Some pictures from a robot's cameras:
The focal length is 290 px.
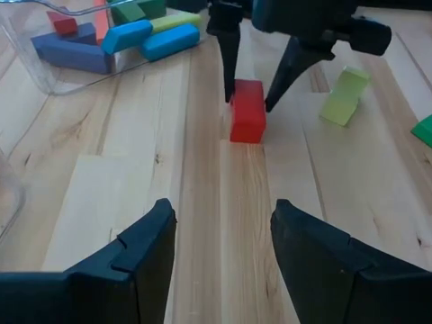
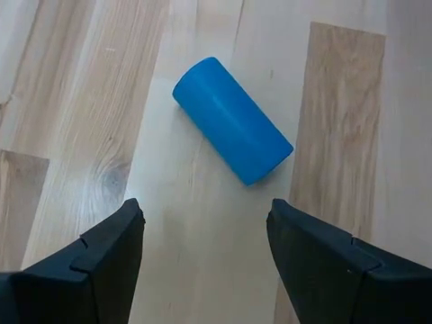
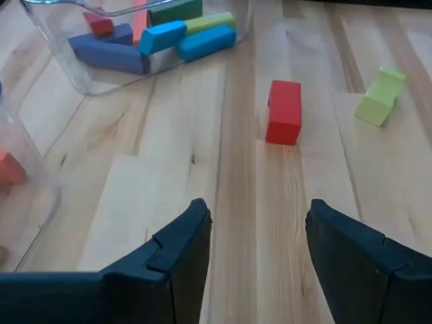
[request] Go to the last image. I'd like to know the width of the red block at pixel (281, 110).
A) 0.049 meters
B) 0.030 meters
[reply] B
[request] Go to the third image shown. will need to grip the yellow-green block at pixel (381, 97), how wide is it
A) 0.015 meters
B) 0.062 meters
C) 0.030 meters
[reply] C
